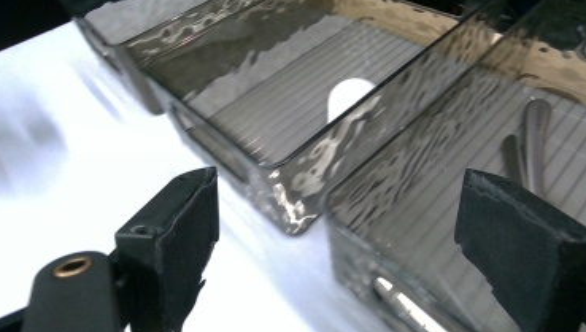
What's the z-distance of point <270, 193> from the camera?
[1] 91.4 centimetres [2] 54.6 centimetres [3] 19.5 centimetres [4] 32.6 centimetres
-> [3]
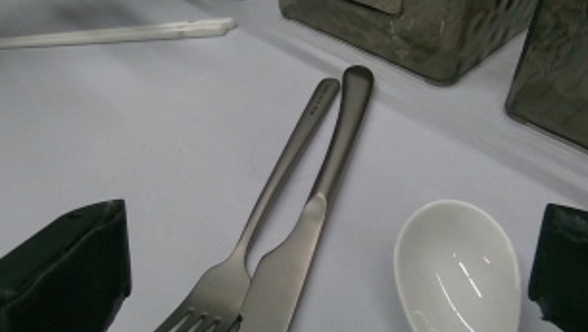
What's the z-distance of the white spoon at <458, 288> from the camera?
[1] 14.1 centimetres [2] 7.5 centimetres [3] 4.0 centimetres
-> [1]
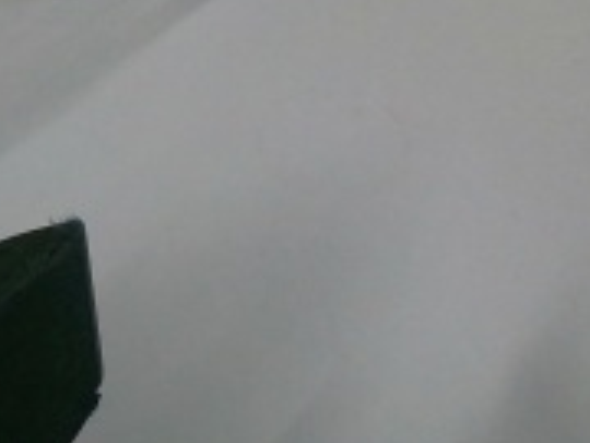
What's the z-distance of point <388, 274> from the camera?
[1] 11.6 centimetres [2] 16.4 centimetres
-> [2]
